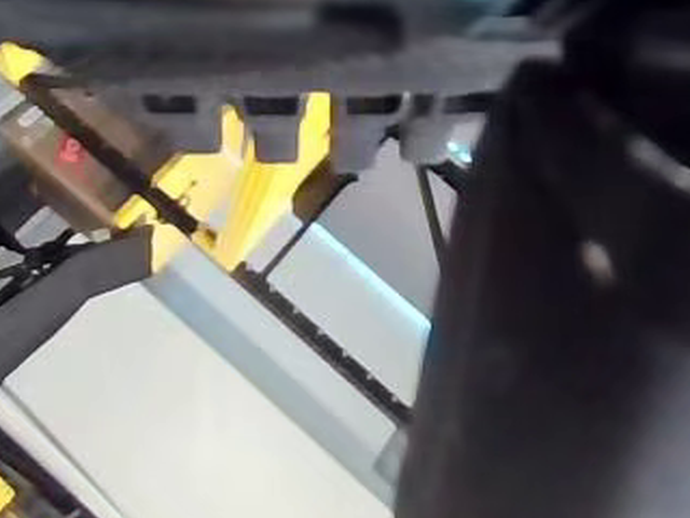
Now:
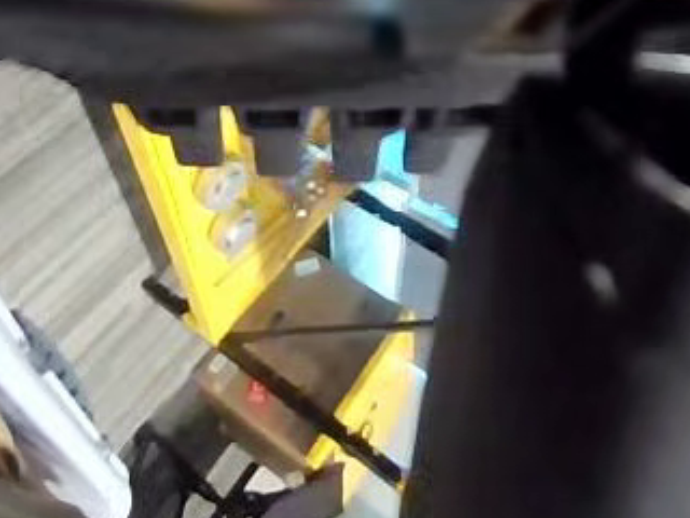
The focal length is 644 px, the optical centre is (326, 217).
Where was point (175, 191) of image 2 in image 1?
out of view
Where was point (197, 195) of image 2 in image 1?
out of view
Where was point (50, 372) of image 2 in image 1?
out of view
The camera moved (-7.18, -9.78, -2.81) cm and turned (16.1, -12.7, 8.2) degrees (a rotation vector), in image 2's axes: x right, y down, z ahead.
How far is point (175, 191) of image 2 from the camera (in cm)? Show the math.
Same point in image 1: out of view, so can't triangulate
Estimated depth ≈ 97.1 cm
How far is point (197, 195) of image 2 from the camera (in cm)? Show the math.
Same point in image 1: out of view, so can't triangulate
Estimated depth ≈ 100.7 cm
